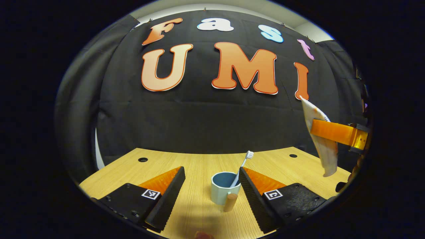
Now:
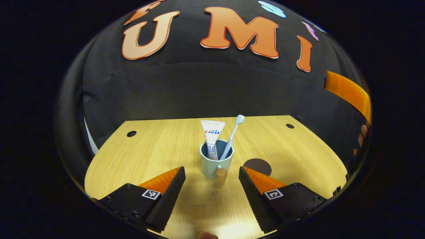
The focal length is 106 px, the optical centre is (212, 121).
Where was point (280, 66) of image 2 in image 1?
[280, 101]
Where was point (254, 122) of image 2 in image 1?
[259, 157]
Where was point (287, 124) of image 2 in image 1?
[290, 155]
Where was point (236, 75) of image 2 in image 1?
[242, 114]
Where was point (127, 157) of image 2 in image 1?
[136, 179]
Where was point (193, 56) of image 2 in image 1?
[206, 96]
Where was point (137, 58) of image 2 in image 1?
[155, 90]
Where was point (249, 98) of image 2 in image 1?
[254, 134]
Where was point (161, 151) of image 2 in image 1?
hidden
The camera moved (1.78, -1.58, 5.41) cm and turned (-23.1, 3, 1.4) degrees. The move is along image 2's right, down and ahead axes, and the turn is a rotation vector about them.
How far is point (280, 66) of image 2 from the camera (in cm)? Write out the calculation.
Same point in image 1: (280, 101)
Lens distortion: too large to triangulate
Depth ≈ 44.3 cm
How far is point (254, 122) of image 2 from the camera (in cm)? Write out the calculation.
Same point in image 1: (259, 157)
Lens distortion: too large to triangulate
Depth ≈ 58.2 cm
